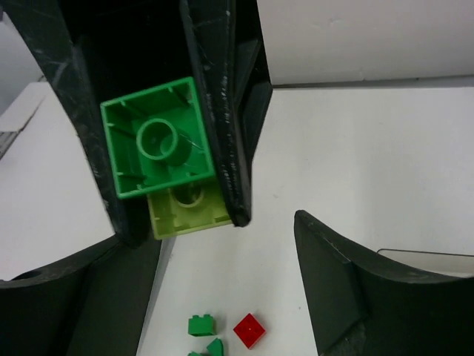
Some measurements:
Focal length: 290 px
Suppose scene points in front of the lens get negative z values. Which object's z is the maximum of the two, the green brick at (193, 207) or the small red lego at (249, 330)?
the green brick

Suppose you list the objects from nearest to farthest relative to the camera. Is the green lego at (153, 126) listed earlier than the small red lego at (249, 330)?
yes

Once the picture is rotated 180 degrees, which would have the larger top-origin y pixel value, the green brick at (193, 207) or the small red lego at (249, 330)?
the green brick

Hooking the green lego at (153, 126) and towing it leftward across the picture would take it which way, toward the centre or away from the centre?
away from the centre

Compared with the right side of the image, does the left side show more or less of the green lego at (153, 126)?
more

